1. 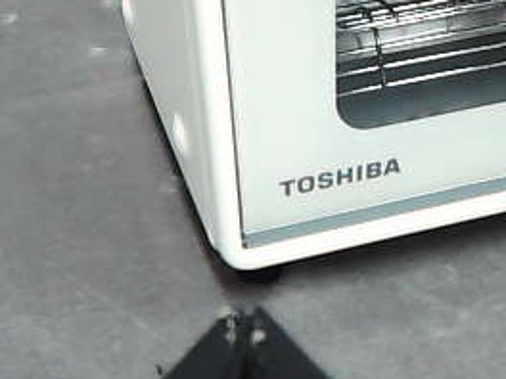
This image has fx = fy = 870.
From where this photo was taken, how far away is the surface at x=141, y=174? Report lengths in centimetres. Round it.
38 cm
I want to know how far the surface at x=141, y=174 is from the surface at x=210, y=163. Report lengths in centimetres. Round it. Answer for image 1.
12 cm
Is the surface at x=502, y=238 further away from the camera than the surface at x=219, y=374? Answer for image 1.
Yes
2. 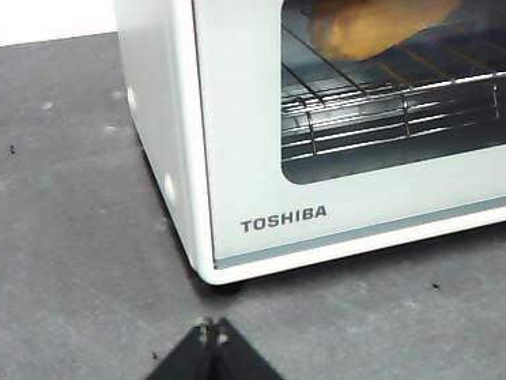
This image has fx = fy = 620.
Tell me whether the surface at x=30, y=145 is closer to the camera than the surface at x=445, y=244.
No
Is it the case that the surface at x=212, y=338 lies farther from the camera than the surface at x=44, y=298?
No
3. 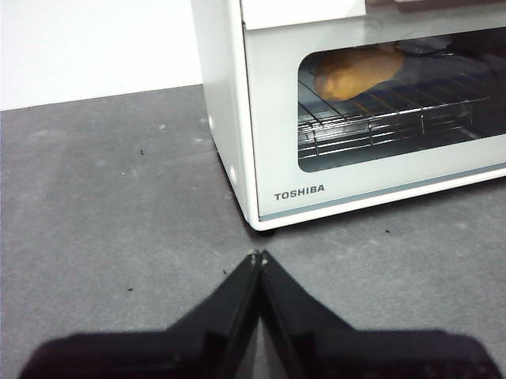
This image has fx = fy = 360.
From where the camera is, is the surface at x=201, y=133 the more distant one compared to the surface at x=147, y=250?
Yes
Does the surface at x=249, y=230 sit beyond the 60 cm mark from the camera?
No
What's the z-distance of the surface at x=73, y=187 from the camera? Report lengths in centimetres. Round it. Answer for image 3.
41 cm
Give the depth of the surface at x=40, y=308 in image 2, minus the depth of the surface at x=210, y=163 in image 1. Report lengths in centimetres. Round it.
4 cm
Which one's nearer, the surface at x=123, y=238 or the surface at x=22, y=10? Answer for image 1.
The surface at x=123, y=238
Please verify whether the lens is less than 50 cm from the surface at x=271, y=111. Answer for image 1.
Yes
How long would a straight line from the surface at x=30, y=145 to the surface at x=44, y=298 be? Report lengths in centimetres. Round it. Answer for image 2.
19 cm
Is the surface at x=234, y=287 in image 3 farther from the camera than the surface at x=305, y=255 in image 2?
No
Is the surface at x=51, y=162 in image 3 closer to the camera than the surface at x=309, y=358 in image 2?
No
